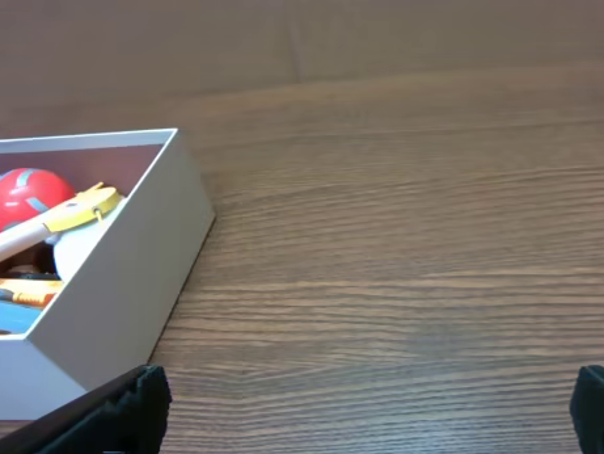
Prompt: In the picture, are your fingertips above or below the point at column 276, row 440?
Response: In the picture, the fingertips are above the point at column 276, row 440.

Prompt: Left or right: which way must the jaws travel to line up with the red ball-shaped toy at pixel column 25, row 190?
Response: Left, judging by the image.

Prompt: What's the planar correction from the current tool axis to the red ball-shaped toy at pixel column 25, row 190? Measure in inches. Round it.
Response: Move 9in left and 1in down.

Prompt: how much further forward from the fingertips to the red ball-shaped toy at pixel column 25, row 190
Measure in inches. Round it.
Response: Looks like 8in.

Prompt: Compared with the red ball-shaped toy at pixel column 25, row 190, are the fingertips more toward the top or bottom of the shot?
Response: The fingertips are nearer the bottom of the shot than the red ball-shaped toy at pixel column 25, row 190.

